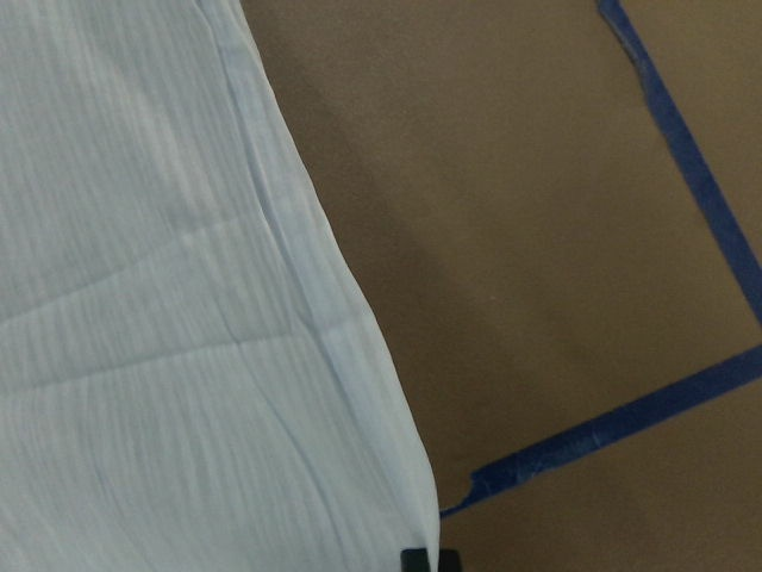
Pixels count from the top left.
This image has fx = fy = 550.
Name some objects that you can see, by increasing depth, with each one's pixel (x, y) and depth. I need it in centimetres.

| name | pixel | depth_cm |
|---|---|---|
| blue tape | [604, 430] | 18.7 |
| blue tape | [685, 150] | 20.0 |

